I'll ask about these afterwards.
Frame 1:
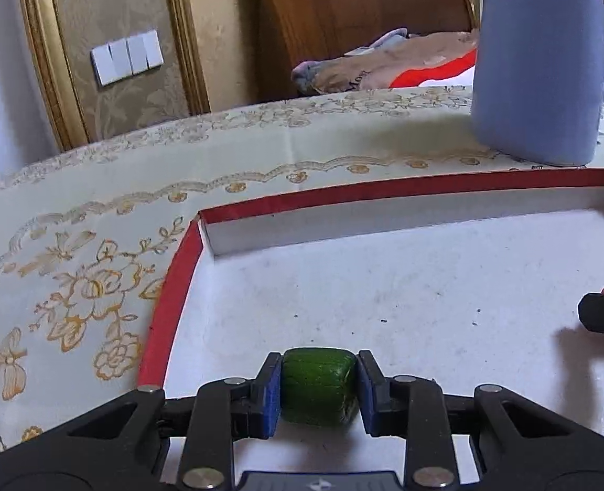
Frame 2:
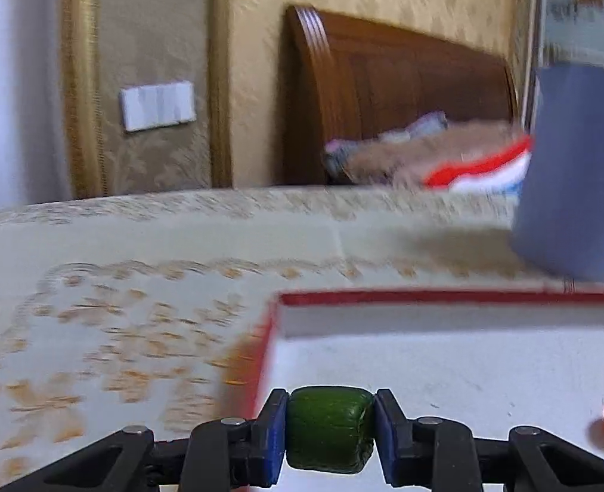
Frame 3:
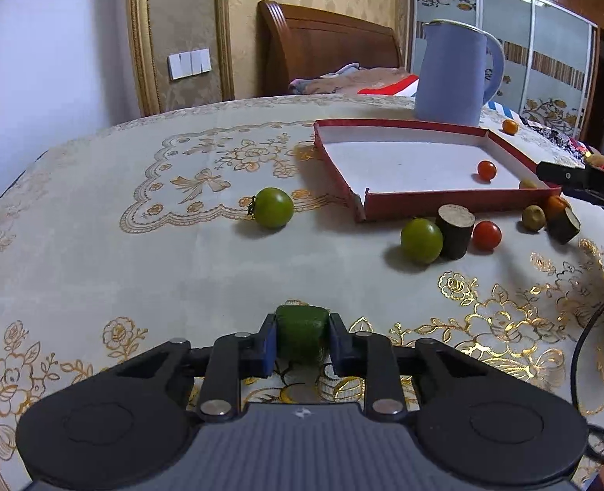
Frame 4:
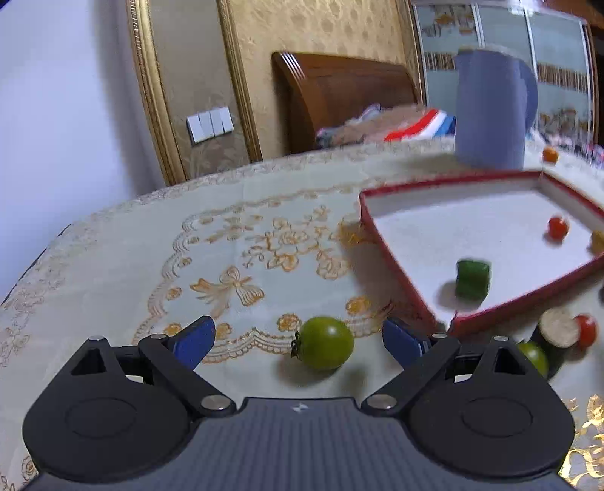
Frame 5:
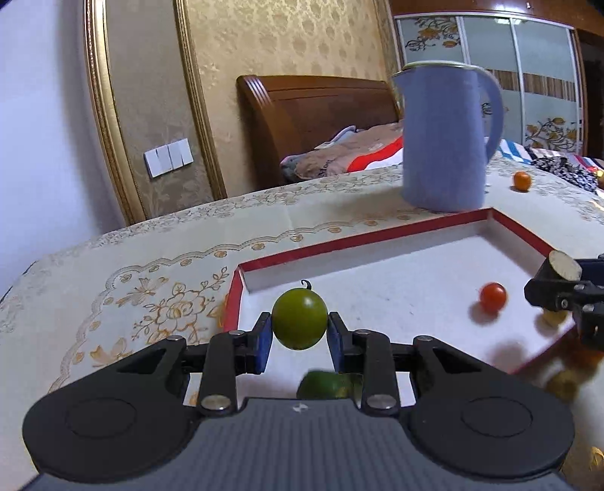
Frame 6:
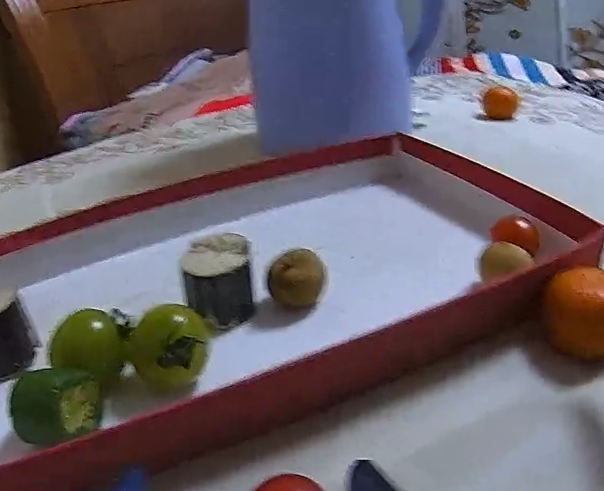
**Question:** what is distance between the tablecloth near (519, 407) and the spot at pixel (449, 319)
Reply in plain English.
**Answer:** Measured point to point, the tablecloth near (519, 407) and the spot at pixel (449, 319) are 4.3 centimeters apart.

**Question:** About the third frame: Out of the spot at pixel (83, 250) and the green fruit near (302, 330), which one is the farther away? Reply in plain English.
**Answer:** From the camera's viewpoint, the farther of the spot at pixel (83, 250) and the green fruit near (302, 330) is the spot at pixel (83, 250).

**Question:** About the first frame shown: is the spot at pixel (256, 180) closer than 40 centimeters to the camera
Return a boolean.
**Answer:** true

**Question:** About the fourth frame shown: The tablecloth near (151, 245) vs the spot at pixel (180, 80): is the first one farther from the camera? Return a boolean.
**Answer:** false

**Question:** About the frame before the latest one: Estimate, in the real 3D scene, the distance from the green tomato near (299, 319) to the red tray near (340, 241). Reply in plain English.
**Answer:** The vector from the green tomato near (299, 319) to the red tray near (340, 241) has a length of 15.8 centimeters.

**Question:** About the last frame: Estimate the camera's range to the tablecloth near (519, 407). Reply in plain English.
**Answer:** The camera sees the tablecloth near (519, 407) at a depth of 19.9 centimeters.

